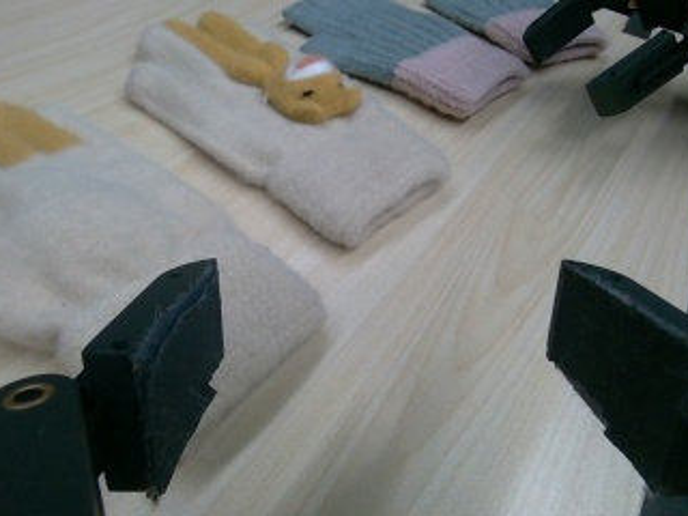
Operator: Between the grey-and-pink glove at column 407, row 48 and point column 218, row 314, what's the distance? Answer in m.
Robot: 0.253
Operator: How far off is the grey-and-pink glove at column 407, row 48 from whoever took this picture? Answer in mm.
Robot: 292
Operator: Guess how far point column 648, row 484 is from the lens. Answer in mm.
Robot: 74
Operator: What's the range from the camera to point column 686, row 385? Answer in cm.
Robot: 6.7
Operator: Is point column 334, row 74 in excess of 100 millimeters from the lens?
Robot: yes
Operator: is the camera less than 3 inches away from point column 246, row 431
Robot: no
